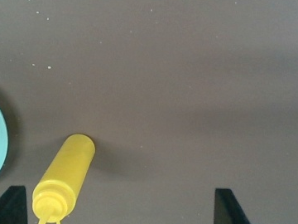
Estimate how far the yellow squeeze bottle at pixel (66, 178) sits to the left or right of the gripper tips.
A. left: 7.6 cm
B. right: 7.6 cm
A
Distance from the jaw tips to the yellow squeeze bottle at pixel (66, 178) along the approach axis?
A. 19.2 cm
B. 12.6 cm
A
